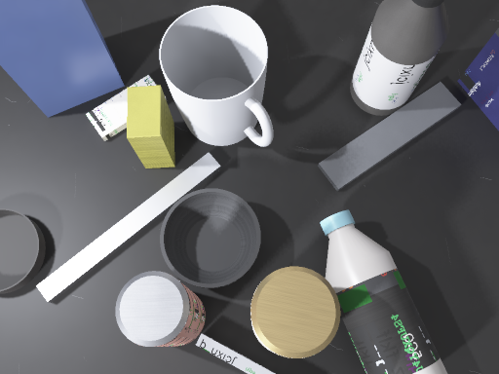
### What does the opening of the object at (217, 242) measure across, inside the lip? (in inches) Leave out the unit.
3

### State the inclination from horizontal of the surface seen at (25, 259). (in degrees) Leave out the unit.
0

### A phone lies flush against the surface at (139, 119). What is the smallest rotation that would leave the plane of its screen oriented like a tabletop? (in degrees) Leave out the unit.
0

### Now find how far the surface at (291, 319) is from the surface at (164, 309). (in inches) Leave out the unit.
4

